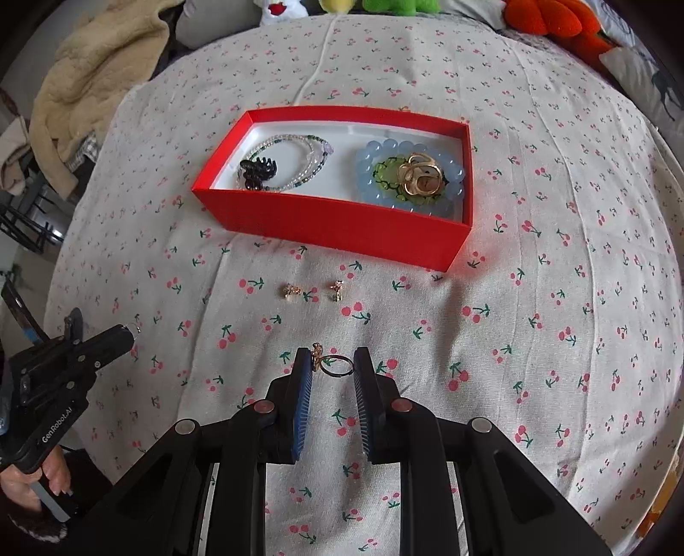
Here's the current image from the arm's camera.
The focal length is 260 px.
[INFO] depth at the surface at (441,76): 224 millimeters
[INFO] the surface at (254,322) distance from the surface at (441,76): 344 millimeters
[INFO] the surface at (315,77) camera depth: 257 millimeters
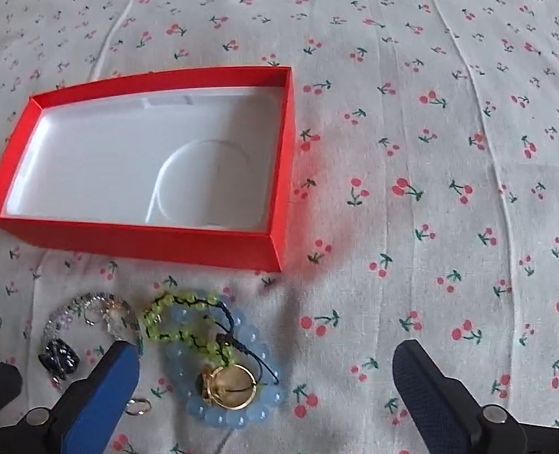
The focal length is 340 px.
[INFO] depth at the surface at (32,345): 174 millimeters
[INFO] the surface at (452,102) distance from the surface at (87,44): 320 millimeters
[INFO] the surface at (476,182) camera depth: 183 millimeters
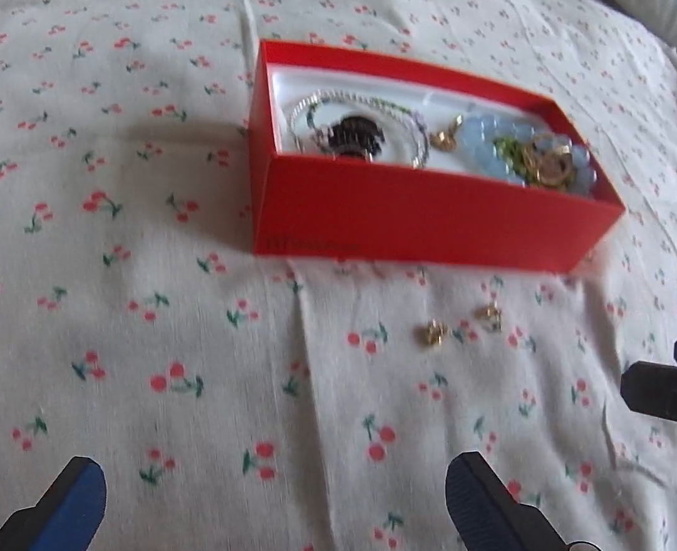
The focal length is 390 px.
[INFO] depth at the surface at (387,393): 174 millimeters
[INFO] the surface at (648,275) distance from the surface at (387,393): 214 millimeters
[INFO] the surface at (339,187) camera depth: 170 millimeters
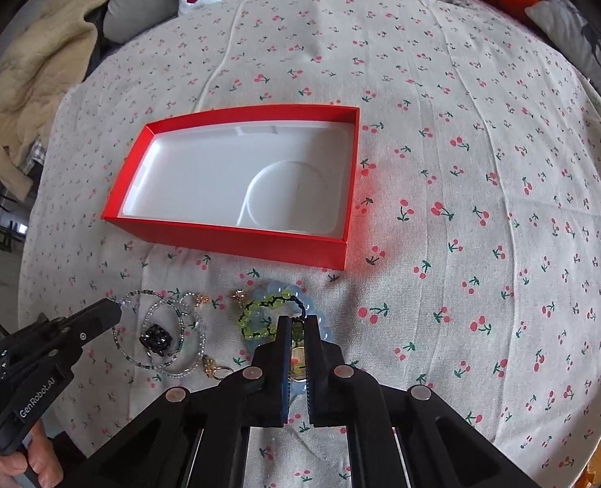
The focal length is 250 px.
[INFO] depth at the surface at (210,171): 165 millimeters
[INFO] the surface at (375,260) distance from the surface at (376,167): 75 millimeters
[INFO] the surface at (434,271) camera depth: 147 millimeters
